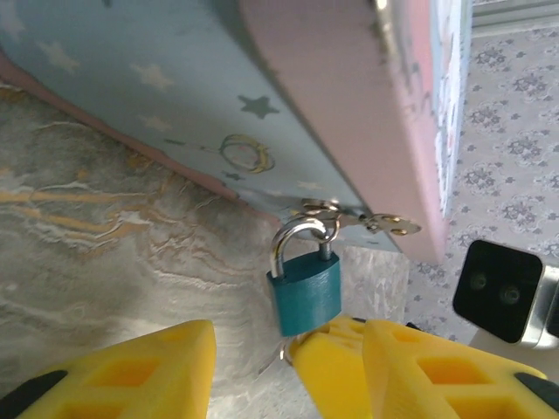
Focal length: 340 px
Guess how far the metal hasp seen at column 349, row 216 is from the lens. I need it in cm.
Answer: 11.4
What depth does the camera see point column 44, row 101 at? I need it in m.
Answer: 0.075
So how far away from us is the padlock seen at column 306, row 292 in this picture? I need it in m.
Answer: 0.103
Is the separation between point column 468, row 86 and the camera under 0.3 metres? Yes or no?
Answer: No
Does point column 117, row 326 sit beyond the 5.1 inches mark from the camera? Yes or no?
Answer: No
